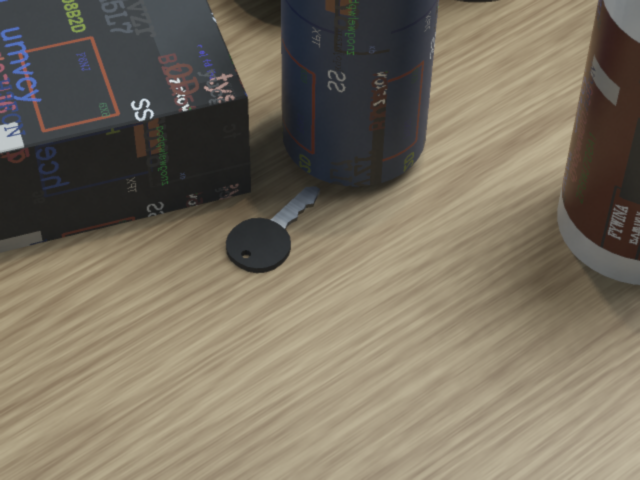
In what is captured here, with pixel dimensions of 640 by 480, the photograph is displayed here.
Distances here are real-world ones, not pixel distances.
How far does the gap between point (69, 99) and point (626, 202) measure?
0.21 m

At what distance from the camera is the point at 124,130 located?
605mm

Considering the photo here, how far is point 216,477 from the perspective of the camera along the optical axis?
57.1cm

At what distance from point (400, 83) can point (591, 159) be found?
0.258 feet

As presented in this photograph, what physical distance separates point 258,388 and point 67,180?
11.0 cm

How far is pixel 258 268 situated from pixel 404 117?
8.3 cm

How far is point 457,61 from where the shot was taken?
0.71 m

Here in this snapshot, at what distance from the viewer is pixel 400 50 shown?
598 mm

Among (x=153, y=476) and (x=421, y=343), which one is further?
(x=421, y=343)

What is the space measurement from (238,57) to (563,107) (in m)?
0.14

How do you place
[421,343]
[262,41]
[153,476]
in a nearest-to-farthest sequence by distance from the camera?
[153,476]
[421,343]
[262,41]

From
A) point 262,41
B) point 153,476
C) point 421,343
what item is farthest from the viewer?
point 262,41

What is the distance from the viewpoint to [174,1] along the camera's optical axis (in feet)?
2.12

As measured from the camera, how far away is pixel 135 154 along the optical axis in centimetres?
61.7

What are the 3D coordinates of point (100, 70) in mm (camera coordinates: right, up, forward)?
(-86, 66, 620)

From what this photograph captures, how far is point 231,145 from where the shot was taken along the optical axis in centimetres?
63.1

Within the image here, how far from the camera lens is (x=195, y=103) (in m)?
0.61

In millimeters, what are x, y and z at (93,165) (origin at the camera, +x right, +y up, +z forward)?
(-87, 29, 614)

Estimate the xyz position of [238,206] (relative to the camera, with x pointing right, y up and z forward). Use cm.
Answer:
(-3.3, 1.4, 65.2)

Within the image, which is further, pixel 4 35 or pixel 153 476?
pixel 4 35

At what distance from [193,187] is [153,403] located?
97mm

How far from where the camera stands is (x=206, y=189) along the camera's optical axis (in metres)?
0.65
